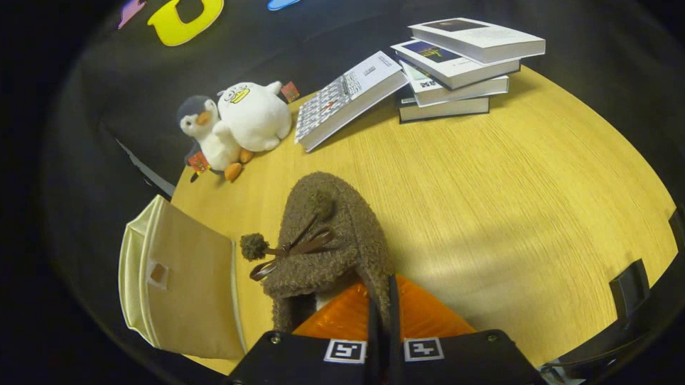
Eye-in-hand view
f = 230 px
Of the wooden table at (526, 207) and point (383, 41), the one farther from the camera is point (383, 41).
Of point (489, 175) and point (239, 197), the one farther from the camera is point (239, 197).
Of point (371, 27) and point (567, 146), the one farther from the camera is point (371, 27).
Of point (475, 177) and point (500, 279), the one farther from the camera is point (475, 177).
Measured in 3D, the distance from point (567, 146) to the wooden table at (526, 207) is 152 millimeters.
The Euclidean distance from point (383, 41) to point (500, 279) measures 777 millimeters.
